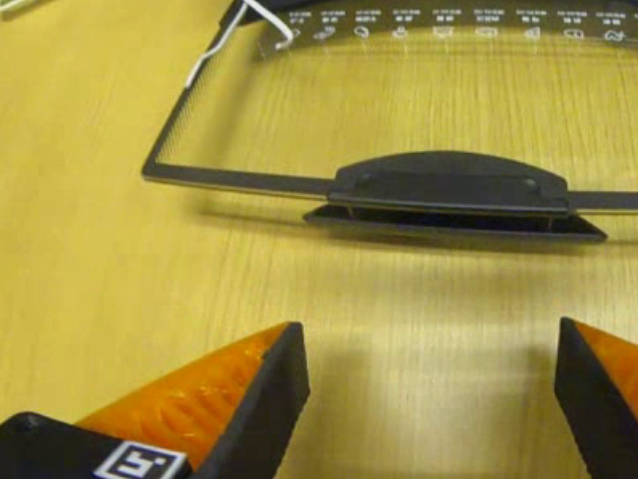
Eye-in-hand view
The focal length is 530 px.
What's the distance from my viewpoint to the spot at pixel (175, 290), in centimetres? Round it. 24 cm, roughly.
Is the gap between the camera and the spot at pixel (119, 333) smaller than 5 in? No
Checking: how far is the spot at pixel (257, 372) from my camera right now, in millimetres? The spot at pixel (257, 372) sits about 133 mm away.
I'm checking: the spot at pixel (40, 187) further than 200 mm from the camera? Yes
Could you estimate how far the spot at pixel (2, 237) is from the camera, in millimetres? It's roughly 294 mm from the lens.
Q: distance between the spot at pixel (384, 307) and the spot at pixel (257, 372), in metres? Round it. That's roughly 0.09 m.
